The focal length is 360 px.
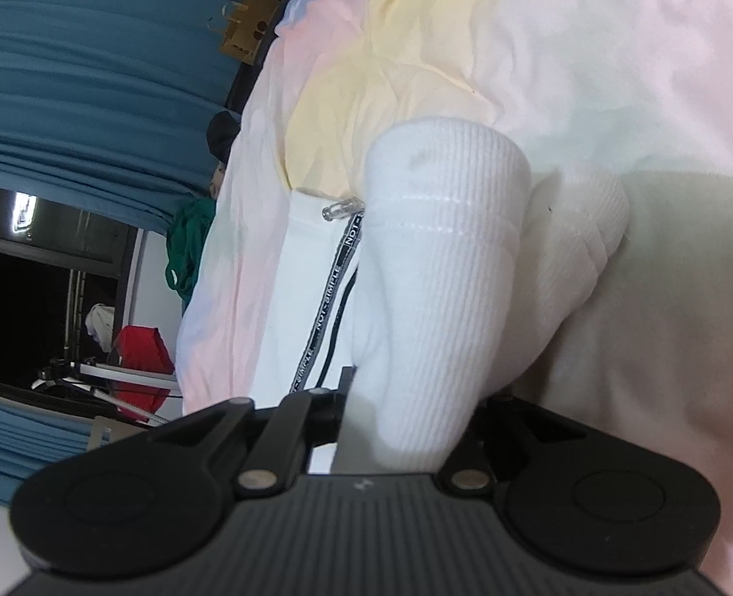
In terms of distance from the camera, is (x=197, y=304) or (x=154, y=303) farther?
(x=154, y=303)

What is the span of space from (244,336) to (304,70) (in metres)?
0.353

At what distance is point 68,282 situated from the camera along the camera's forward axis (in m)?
1.608

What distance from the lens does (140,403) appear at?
52.38 inches

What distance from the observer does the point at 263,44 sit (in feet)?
3.029

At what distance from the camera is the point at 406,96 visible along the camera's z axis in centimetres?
23.0

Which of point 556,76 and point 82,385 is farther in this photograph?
point 82,385

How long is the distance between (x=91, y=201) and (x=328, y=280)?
169.8 centimetres

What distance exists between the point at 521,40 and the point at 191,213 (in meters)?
1.566

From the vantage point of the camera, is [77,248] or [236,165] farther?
[77,248]

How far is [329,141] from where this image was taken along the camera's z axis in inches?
12.23

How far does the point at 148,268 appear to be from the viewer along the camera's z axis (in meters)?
1.630

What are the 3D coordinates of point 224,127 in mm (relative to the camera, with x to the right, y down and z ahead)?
(-566, -679, 1258)

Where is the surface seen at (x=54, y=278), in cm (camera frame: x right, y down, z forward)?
(-180.7, -10.9, 152.2)

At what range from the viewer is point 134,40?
1246 mm

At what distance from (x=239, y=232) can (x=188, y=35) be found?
175.9 cm

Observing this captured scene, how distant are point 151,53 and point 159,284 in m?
1.244

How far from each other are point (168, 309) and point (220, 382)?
4.878 ft

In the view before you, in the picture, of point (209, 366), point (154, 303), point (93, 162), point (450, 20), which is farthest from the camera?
point (154, 303)

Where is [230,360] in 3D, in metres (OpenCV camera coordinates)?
(-0.175, 0.080, 0.443)

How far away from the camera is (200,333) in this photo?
1.821 feet

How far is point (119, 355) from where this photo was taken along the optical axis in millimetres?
1274

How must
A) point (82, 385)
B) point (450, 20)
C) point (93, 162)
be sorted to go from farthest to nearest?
point (93, 162), point (82, 385), point (450, 20)
